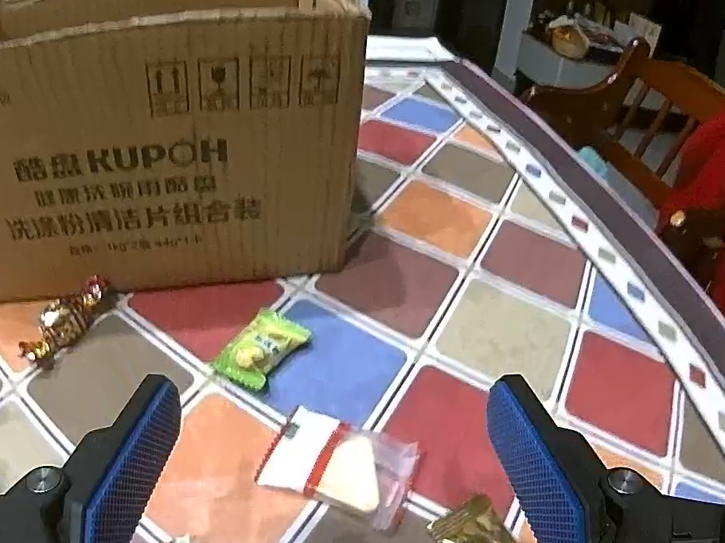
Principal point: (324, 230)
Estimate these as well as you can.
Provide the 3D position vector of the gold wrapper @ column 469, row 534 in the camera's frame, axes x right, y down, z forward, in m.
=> [0.054, 0.114, 0.164]
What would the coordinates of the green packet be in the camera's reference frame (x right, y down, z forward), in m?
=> [-0.030, 0.044, 0.232]
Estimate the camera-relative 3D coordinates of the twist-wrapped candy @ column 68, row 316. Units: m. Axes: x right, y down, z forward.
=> [-0.136, 0.036, 0.223]
